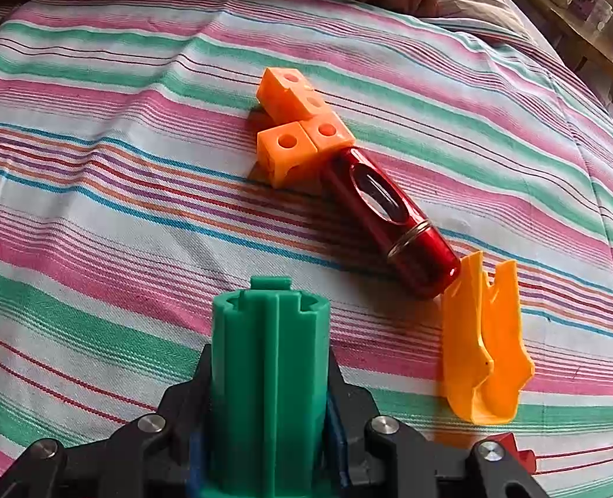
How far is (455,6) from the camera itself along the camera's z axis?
1.082 feet

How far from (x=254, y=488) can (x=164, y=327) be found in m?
0.07

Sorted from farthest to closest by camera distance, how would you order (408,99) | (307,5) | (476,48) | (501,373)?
(476,48)
(307,5)
(408,99)
(501,373)

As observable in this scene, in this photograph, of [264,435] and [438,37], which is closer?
[264,435]

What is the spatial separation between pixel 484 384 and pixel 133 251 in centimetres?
14.5

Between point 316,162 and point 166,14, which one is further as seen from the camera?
point 166,14

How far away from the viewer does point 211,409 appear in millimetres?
82

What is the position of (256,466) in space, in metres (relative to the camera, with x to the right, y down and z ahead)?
(-0.011, 0.053, 0.076)

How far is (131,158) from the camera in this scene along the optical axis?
14.7 centimetres

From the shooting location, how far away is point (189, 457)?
0.07m

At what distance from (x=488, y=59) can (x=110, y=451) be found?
1.216 ft

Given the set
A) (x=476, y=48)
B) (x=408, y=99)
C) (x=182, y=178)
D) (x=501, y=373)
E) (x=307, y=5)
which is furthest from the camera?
(x=476, y=48)

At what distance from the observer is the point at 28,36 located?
177 millimetres

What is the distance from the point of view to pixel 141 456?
0.200ft

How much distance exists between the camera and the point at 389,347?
5.28 inches

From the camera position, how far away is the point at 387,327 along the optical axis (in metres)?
0.14

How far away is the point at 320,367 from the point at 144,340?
68 millimetres

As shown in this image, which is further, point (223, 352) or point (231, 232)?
point (231, 232)

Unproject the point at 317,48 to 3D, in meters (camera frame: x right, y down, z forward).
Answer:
(0.010, -0.136, 0.218)

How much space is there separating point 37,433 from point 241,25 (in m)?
0.27

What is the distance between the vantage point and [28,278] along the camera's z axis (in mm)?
110

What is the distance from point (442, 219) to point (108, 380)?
161 mm

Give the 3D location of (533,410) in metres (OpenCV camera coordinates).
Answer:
(0.110, 0.073, 0.133)
